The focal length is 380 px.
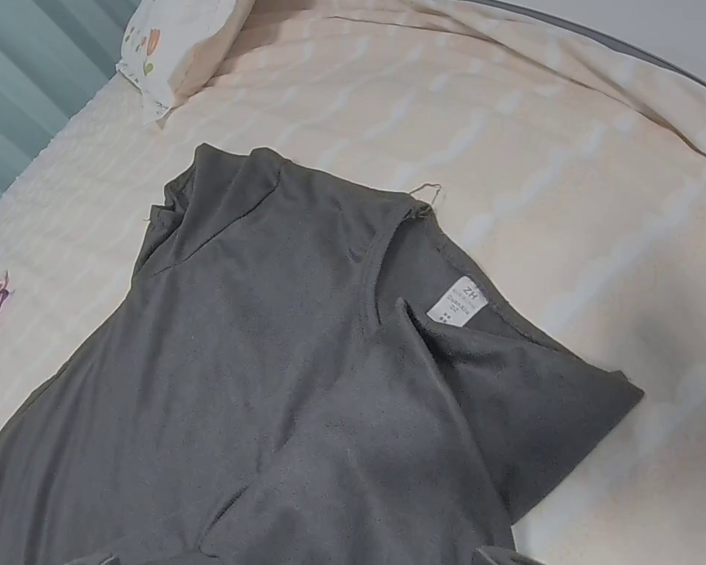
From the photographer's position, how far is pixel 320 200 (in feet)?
1.009

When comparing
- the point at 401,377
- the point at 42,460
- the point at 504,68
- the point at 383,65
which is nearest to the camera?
the point at 401,377

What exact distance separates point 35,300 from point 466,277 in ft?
1.781

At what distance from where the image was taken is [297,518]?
0.549 ft

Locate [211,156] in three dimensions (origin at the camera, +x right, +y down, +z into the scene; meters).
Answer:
(-0.143, -0.136, 0.385)

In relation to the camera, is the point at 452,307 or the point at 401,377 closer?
the point at 401,377

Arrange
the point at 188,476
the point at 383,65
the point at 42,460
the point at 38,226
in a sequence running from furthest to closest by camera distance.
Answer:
the point at 38,226 → the point at 383,65 → the point at 42,460 → the point at 188,476

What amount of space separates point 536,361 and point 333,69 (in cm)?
40.8

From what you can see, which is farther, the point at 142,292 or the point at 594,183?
the point at 142,292

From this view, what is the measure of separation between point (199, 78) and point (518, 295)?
55.4 centimetres

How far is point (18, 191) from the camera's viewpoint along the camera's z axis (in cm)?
81.8

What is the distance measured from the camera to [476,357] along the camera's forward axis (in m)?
0.189

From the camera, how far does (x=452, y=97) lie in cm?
34.2

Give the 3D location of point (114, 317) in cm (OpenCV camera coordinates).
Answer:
(-22.7, 2.6, 32.3)

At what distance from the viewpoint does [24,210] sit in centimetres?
68.0

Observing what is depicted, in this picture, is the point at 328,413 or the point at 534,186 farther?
the point at 534,186

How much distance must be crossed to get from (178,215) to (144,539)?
287 millimetres

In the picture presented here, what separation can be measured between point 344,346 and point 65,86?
157.8 centimetres

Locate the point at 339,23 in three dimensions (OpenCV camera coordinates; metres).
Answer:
(-0.007, -0.369, 0.511)

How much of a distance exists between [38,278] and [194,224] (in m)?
0.337

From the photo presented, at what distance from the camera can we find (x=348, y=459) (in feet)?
0.571

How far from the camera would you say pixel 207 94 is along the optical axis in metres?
0.524

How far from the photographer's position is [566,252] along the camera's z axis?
223mm
